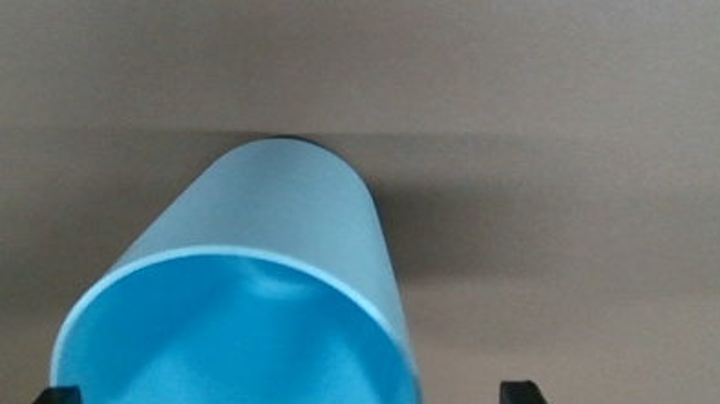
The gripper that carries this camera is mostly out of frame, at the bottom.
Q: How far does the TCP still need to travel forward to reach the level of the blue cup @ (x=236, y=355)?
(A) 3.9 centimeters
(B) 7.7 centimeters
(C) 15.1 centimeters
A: A
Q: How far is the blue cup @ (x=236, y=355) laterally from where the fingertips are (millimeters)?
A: left 19 millimeters
